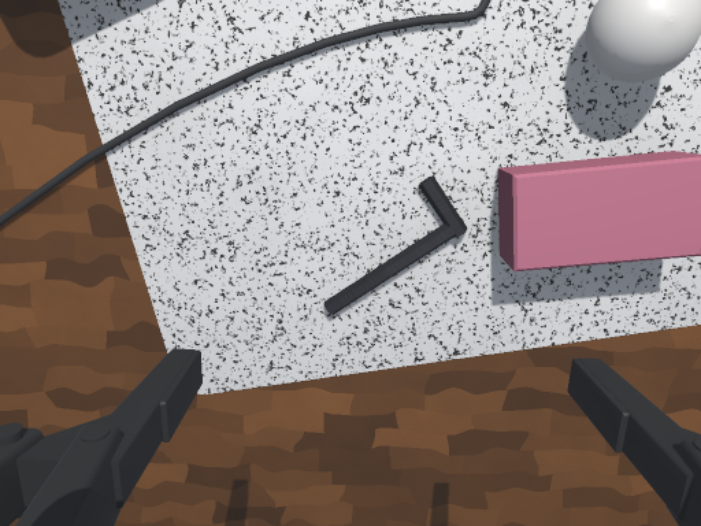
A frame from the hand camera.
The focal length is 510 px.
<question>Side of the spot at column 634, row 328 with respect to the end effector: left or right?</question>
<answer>Right.</answer>
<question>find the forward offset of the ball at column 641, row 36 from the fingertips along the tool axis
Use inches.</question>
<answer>3.7 in.</answer>
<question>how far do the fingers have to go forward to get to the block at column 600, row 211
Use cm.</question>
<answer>10.6 cm.</answer>
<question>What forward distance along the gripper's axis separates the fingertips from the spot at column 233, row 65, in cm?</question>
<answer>14.2 cm.</answer>
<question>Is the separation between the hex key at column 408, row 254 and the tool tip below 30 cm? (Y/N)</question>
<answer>Y.</answer>
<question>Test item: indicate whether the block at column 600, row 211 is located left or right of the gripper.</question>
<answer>Right.</answer>
